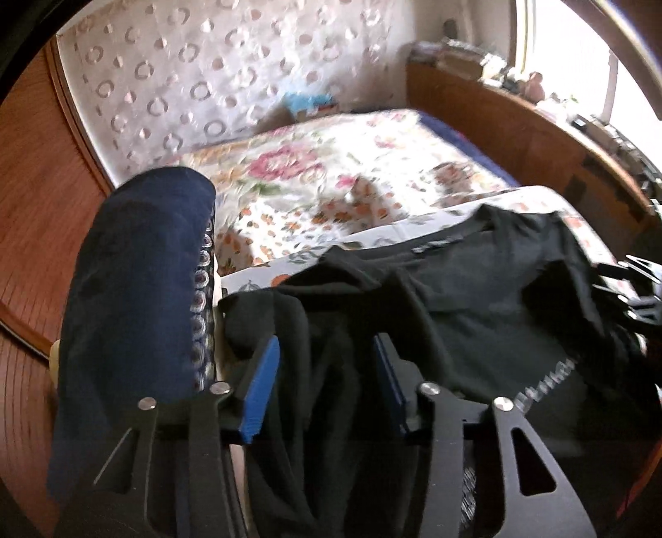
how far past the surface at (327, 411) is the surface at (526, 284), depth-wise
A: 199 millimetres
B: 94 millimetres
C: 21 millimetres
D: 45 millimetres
D
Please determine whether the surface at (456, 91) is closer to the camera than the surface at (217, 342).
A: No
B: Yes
A
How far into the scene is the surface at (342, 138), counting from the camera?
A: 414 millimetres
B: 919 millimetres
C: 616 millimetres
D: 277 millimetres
B
